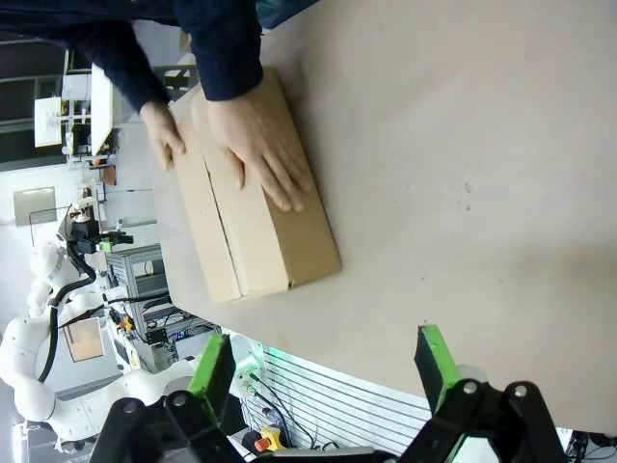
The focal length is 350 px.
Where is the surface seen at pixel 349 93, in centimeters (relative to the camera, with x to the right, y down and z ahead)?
(5.5, -20.0, 44.8)

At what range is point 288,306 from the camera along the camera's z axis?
0.62 m

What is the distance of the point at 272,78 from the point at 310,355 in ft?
1.54

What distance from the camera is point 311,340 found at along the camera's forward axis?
594 millimetres

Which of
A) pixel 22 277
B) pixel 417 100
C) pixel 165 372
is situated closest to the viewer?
pixel 417 100

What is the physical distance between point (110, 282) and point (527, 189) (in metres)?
2.78

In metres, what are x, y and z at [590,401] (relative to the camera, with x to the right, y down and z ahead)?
(0.313, 0.181, 0.267)

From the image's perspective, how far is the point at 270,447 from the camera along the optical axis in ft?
3.10

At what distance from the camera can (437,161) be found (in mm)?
377

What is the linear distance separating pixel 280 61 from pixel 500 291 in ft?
1.57

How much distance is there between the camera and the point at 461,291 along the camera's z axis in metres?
0.38

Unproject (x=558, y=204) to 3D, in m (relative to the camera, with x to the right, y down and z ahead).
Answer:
(0.247, -0.034, 0.284)

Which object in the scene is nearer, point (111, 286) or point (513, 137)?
point (513, 137)

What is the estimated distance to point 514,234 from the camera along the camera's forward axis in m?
0.33

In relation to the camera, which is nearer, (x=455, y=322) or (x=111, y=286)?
(x=455, y=322)

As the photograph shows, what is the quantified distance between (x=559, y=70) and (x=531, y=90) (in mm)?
39

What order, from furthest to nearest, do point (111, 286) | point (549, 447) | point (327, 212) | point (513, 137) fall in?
point (111, 286)
point (327, 212)
point (513, 137)
point (549, 447)

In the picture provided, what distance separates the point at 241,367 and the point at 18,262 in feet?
17.70

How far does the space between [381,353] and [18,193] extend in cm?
596.9

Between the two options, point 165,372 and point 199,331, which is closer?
point 165,372

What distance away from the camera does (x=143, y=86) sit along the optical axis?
577 millimetres

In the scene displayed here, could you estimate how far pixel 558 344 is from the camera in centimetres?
29.8

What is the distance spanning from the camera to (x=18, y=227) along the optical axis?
13.546ft
